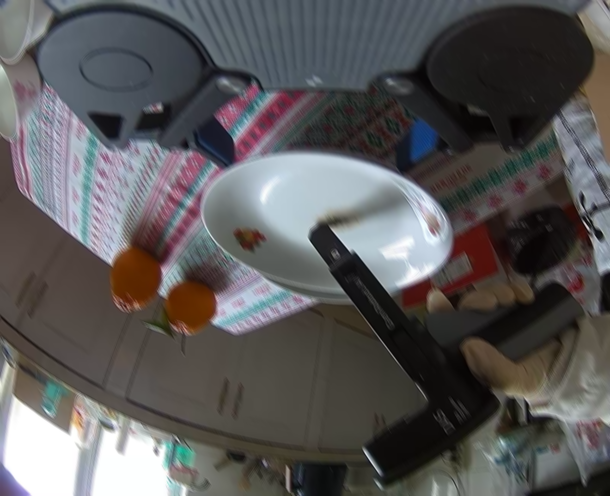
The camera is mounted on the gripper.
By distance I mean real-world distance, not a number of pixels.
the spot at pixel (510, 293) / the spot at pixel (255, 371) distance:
107.1 centimetres
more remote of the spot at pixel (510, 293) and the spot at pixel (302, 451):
the spot at pixel (302, 451)
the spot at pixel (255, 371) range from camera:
103.1 centimetres
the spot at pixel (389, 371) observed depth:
150.2 centimetres
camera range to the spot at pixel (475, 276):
65.9 centimetres
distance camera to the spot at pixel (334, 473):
96.0 centimetres
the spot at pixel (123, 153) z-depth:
24.2 centimetres
